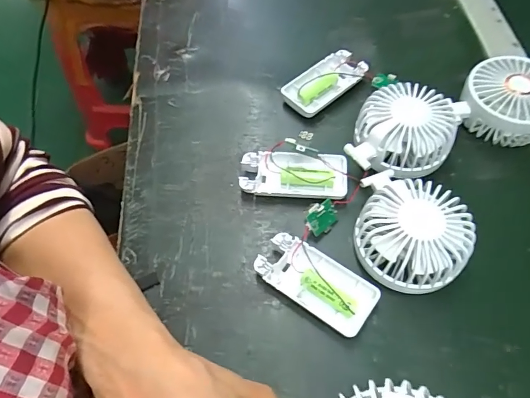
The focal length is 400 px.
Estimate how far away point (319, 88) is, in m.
0.414
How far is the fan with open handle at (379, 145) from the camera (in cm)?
36.5
